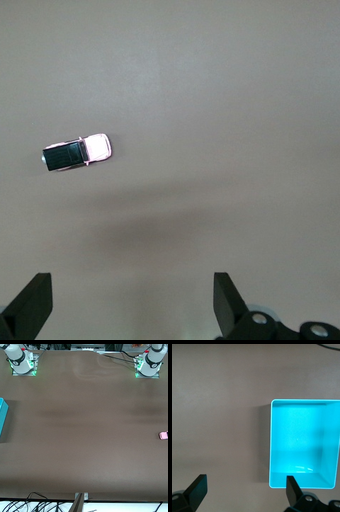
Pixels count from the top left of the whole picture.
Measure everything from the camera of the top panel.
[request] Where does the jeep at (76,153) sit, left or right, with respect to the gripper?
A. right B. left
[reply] B.
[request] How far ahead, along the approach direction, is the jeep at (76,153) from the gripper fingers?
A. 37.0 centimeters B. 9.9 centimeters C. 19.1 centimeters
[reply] A.
